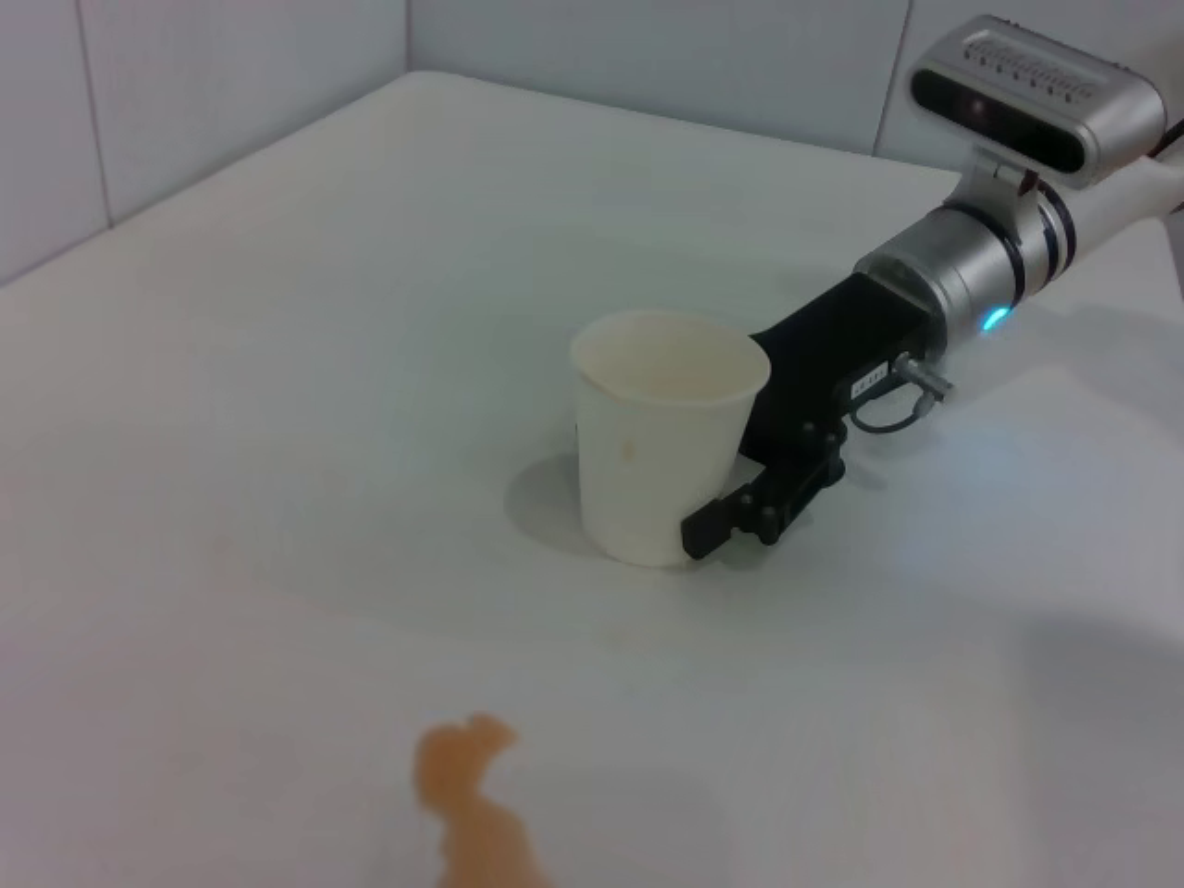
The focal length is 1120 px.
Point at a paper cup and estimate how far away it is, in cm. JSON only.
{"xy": [631, 402], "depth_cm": 38.7}
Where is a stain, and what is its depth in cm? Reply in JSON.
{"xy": [487, 851], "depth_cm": 32.6}
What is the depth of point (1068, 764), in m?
0.38
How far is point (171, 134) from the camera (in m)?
0.66
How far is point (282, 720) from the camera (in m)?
0.36
